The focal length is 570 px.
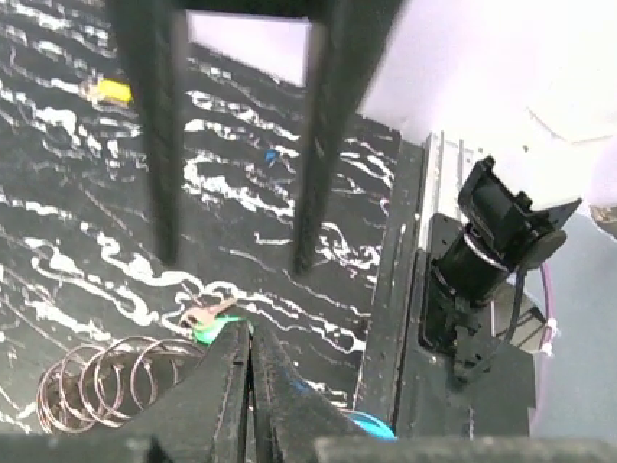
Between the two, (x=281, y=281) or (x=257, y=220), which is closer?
(x=281, y=281)

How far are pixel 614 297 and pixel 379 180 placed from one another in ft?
1.005

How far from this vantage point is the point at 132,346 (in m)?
0.401

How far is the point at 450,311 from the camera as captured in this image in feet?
1.810

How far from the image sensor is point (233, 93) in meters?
0.697

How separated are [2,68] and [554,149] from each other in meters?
0.527

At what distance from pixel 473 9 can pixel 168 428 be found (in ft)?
2.370

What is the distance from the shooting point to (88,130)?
1.806 feet

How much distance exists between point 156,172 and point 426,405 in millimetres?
397

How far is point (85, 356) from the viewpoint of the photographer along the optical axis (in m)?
0.381

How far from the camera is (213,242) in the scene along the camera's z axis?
50.5 centimetres

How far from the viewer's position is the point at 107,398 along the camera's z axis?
14.15 inches

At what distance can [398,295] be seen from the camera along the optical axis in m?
0.551

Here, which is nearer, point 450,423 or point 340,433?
point 340,433

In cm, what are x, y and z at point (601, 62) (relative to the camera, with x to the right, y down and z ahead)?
(18.9, -10.8, 39.0)

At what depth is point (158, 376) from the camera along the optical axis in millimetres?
386

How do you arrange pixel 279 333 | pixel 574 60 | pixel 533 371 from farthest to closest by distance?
1. pixel 533 371
2. pixel 279 333
3. pixel 574 60

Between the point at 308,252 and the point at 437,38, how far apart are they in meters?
0.651

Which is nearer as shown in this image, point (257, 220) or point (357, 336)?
point (357, 336)

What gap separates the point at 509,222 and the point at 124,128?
1.237 feet

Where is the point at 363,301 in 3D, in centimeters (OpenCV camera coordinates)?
(5.0, 6.5, 52.5)

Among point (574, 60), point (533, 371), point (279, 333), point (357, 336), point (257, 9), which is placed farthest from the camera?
point (533, 371)

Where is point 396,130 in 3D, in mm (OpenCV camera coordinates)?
(116, -132, 777)
